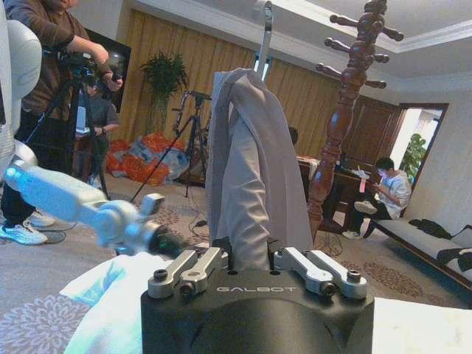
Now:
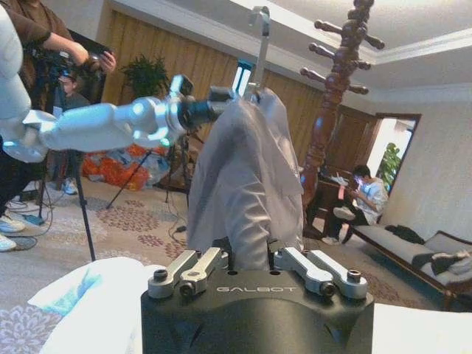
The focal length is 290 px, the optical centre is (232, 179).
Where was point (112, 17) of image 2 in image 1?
[131, 16]
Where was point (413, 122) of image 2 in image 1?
[440, 112]
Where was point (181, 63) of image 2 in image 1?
[198, 58]
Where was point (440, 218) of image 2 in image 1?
[469, 212]
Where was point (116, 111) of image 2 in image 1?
moved
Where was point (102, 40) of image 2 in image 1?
[121, 40]
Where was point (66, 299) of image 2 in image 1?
[92, 290]
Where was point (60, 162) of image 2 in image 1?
[85, 160]
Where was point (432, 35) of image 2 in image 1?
[462, 19]
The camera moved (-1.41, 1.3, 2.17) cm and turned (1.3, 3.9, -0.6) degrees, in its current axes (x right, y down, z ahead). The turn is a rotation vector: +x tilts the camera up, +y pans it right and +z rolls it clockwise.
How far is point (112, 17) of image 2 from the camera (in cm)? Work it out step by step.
In image 1: (131, 16)
Lens distortion: small
Corrected for the turn = (131, 16) rotated by (-1.3, -3.9, 0.6) degrees = (111, 19)
Parallax in y = 19 - 17 = 2 px, too small to triangulate
Depth ~ 436.1 cm
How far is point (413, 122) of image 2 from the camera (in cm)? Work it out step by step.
In image 1: (440, 112)
Lens distortion: small
Corrected for the turn = (440, 112) rotated by (-1.3, -3.9, 0.6) degrees = (411, 124)
Parallax in x = 411 - 413 = -2 px, too small to triangulate
Depth ~ 432.1 cm
